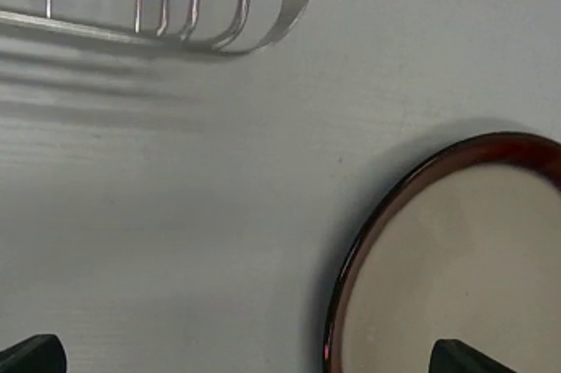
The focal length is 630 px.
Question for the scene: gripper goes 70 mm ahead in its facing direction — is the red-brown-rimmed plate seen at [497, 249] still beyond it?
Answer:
Yes.
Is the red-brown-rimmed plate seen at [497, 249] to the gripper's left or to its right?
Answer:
Right.
